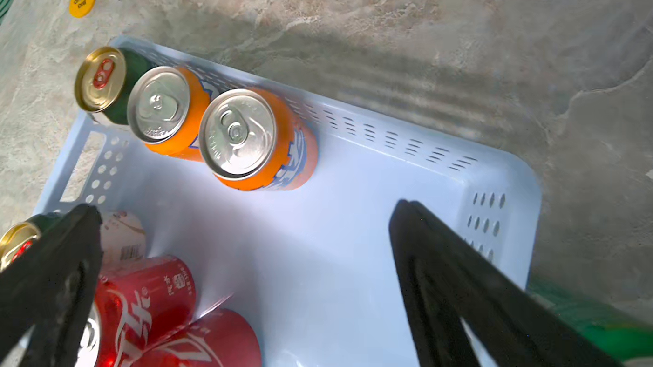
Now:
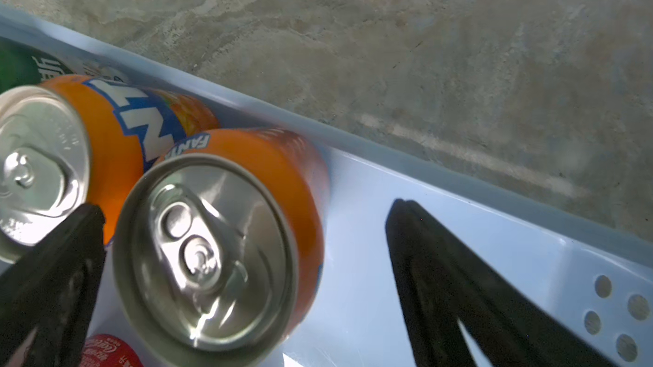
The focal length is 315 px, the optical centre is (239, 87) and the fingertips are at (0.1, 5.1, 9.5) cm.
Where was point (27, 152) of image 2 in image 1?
[160, 95]
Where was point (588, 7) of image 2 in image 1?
[477, 41]
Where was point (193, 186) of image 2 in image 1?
[236, 104]
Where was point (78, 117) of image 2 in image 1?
[185, 80]
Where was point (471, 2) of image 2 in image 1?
[407, 39]
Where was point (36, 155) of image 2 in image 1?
[164, 96]
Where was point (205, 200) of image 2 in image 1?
[240, 109]
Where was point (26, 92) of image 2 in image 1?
[161, 69]
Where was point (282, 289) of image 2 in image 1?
[270, 144]
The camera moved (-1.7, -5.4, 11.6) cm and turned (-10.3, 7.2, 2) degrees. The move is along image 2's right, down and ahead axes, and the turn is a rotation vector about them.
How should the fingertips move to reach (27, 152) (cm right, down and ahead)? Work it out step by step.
Same point in image 1: (160, 95)
Lens distortion: small
Corrected for the turn = (160, 95) rotated by (10.3, -7.2, -2) degrees = (114, 41)
Parallax in y = 41 - 152 = -111 px
Pixels from centre = 41 - 87 = -46 px
Depth = (focal length * move down - pixels from centre * move ahead) / parallax = (315 * (-5.4) - (-46) * 11.6) / (-111) = (-1701 - (-533.6)) / (-111) = -1167.4 / (-111) = 10.5 cm
Right of the camera ≈ -7.1 cm
Down from the camera ≈ 2.0 cm
Offset = (right, down, depth) - fingertips = (-7.1, 2.0, 10.5) - (0.1, 5.1, 9.5) = (-7.2, -3.1, 1.0) cm
Between the fingers? no
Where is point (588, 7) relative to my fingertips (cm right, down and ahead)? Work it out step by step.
Same point in image 1: (477, 41)
Lens distortion: small
Corrected for the turn = (477, 41) rotated by (10.3, -7.2, -2) degrees = (426, -20)
Parallax in x = 426 - 588 = -162 px
Pixels from centre = 426 - 239 = 187 px
Depth = (focal length * move right - pixels from centre * move ahead) / parallax = (315 * (-1.7) - 187 * 11.6) / (-162) = (-535.5 - 2169.2) / (-162) = -2704.7 / (-162) = 16.7 cm
Right of the camera ≈ 18.6 cm
Down from the camera ≈ -4.0 cm
Offset = (right, down, depth) - fingertips = (18.6, -4.0, 16.7) - (0.1, 5.1, 9.5) = (18.5, -9.1, 7.2) cm
Between the fingers? no
